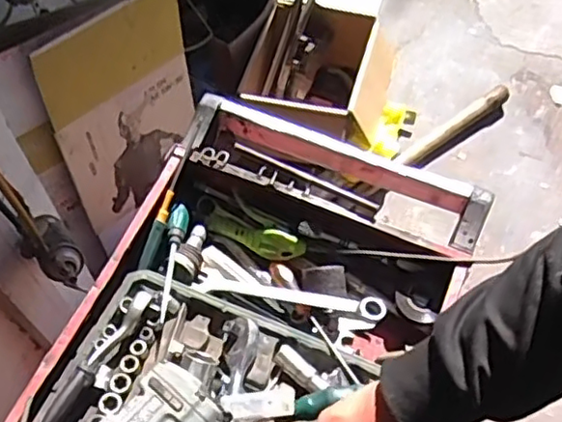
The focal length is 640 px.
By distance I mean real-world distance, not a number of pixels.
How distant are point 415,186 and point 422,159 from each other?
3.529 feet

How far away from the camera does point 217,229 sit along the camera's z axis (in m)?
0.80

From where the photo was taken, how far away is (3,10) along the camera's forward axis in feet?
3.84

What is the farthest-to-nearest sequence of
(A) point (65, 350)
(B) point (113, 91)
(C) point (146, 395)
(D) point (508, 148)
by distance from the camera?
(D) point (508, 148) > (B) point (113, 91) > (A) point (65, 350) > (C) point (146, 395)

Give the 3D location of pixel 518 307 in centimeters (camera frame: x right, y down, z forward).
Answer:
(15.5, 6.4, 41.8)

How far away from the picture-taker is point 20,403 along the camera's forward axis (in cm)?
60.8

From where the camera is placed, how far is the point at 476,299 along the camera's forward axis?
1.494 ft

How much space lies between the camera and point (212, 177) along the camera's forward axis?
797 mm

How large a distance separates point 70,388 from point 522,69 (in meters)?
1.76

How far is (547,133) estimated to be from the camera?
1874 millimetres

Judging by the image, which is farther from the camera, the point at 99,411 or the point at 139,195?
the point at 139,195

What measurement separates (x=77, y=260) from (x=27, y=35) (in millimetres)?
437

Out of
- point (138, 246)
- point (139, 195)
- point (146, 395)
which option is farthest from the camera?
point (139, 195)

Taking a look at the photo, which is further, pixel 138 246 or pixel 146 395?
pixel 138 246

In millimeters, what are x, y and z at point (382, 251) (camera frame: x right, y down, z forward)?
(120, 49, 755)

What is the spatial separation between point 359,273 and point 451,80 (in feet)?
4.34

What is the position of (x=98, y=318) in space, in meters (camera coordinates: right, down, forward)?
(-0.204, 0.120, 0.697)

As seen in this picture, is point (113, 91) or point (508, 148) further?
point (508, 148)

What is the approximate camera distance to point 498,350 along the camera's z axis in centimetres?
41.3

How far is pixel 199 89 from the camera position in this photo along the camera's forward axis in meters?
1.50

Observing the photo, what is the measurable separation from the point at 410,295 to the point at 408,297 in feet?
0.07

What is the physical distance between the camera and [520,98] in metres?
1.93

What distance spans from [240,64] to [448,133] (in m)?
0.60
